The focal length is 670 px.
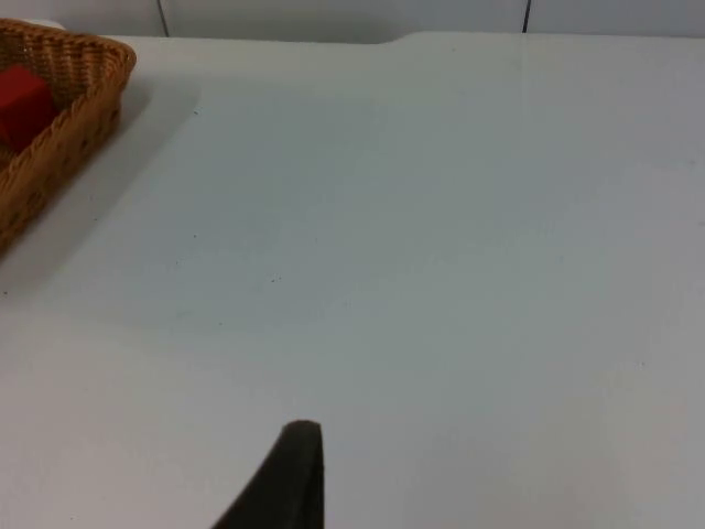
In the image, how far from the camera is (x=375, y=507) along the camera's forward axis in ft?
1.297

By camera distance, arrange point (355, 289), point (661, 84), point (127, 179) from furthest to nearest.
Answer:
point (661, 84) > point (127, 179) > point (355, 289)

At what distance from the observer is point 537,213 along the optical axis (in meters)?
0.545

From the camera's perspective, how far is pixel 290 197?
568 mm

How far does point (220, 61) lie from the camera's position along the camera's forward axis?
70.5 centimetres

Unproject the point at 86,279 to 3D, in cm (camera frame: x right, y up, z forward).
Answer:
(-20.3, 0.3, 51.9)

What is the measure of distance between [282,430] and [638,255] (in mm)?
299

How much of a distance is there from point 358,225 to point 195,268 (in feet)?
0.439

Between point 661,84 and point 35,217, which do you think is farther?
point 661,84

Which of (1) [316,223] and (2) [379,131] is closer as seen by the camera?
(1) [316,223]

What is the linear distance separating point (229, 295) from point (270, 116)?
0.718ft

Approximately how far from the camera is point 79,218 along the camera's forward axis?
56.1 cm

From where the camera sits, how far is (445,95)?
652 mm

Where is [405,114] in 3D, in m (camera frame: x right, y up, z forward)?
(0.052, 0.160, 0.636)

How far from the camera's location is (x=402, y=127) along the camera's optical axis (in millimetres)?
624

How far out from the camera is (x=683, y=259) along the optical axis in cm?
50.8

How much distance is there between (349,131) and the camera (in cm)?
62.2

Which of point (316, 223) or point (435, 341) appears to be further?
point (316, 223)

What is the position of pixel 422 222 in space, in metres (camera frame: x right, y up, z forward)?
(0.058, 0.050, 0.544)

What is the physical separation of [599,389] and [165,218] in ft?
1.175

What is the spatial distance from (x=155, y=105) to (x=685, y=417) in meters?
0.531

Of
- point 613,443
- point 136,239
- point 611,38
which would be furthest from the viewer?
point 611,38

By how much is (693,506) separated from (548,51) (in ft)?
1.561
